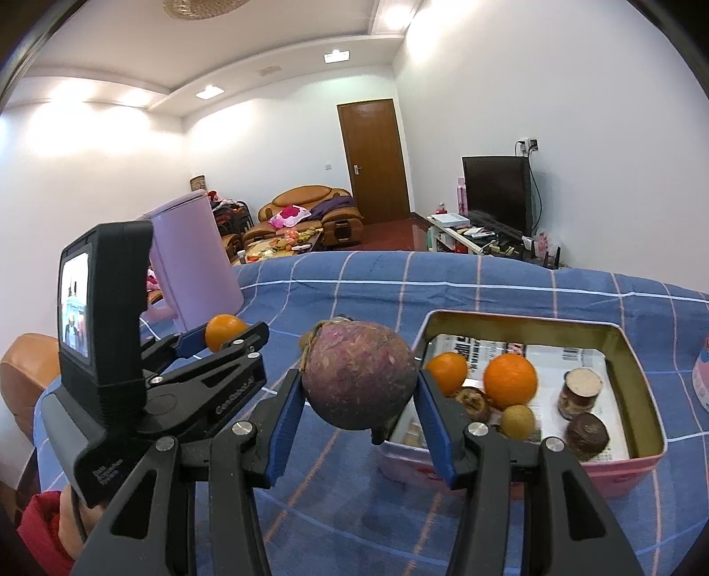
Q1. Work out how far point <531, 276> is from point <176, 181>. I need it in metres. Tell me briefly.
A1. The vector from point <531, 276> to point <176, 181> has a length of 4.78 m.

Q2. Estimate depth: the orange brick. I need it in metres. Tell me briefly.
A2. I can't answer that: there isn't an orange brick in the photo.

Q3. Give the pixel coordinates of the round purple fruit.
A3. <360, 376>

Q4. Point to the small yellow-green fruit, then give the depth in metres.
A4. <519, 421>, 0.15 m

